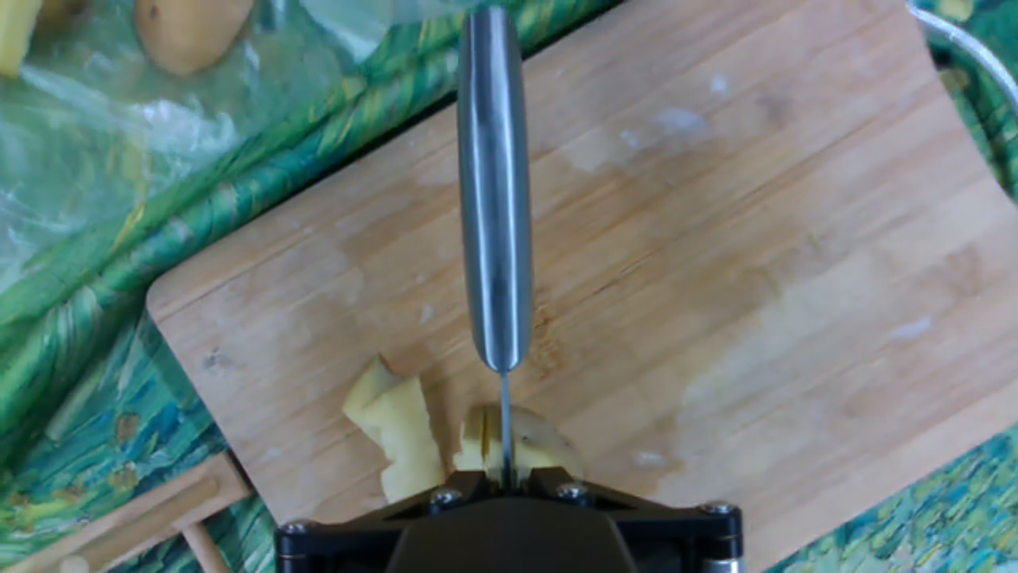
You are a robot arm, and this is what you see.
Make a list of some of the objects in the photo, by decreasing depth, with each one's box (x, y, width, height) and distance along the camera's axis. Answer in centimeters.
- clear plastic bag: [0, 0, 356, 293], 30.6 cm
- wooden cutting board: [150, 0, 868, 568], 29.6 cm
- cut potato piece: [342, 357, 103, 146], 28.6 cm

